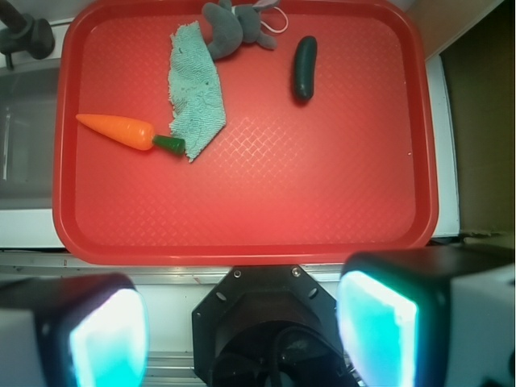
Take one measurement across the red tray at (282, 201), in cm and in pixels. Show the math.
Physical span ~ 24.0 cm
Opposite edges: (245, 45), (245, 264)
Span in pixels = 264 - 45 = 219 px
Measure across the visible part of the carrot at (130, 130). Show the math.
Physical span ~ 2.7 cm
Opposite edges: (127, 145), (133, 120)
Span in pixels = sqrt((133 - 127)**2 + (145 - 120)**2) = 26 px
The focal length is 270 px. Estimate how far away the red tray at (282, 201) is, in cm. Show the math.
Distance = focal length * physical span / span in pixels = 270 * 24.0 / 219 = 29.6 cm
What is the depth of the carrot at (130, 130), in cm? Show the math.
Distance = focal length * physical span / span in pixels = 270 * 2.7 / 26 = 28.0 cm
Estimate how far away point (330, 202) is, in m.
0.29
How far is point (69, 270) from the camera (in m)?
0.28
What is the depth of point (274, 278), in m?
0.27
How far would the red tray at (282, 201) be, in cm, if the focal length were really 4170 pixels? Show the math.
Distance = focal length * physical span / span in pixels = 4170 * 24.0 / 219 = 457.0 cm
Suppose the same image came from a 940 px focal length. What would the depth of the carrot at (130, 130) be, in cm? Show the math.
Distance = focal length * physical span / span in pixels = 940 * 2.7 / 26 = 97.6 cm
